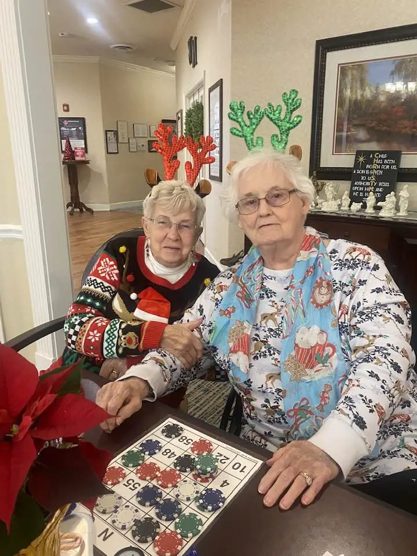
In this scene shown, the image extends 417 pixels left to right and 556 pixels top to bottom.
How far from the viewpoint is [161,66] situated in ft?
30.9

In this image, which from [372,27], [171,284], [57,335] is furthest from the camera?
[372,27]

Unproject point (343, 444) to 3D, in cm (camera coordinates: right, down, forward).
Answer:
(28, 35, 87)

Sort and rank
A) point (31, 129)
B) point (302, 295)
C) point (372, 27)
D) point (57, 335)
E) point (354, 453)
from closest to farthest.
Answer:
point (354, 453), point (302, 295), point (31, 129), point (57, 335), point (372, 27)

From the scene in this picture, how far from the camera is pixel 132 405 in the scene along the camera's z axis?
1.01m

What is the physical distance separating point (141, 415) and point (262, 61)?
3.03 meters

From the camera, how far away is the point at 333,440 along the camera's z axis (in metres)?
0.87

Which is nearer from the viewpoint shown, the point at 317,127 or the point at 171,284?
the point at 171,284

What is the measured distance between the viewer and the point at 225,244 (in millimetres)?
3951

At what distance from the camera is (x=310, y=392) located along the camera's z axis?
44.4 inches

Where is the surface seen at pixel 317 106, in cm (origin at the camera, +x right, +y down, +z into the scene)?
(80, -127, 306)

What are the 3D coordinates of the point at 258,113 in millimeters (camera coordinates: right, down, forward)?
(191, -626, 1578)

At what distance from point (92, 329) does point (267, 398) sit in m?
0.63

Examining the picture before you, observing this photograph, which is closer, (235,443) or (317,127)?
(235,443)

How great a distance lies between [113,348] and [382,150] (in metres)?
2.42

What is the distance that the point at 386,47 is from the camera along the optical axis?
2.73 m

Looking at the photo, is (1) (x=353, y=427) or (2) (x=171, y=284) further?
(2) (x=171, y=284)

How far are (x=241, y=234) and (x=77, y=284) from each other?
1.74 m

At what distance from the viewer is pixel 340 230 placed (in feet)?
8.72

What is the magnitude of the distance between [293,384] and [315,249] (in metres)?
0.41

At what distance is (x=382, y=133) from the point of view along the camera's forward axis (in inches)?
113

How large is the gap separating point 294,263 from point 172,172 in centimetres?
73

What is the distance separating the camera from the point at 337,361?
1.13 meters
